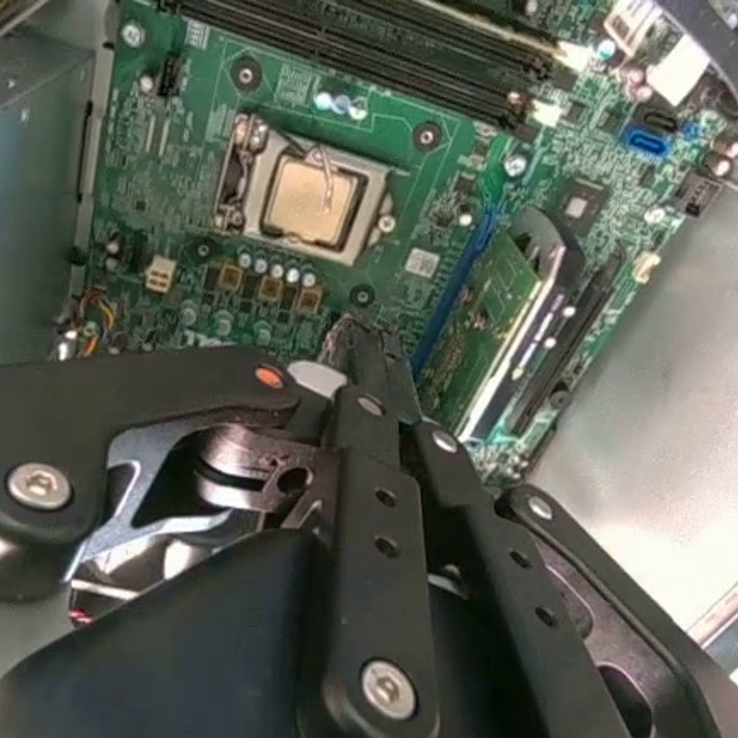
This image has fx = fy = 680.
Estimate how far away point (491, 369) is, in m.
0.25
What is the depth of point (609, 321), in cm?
31.8
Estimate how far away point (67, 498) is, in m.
0.07
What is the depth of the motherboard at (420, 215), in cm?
29.4
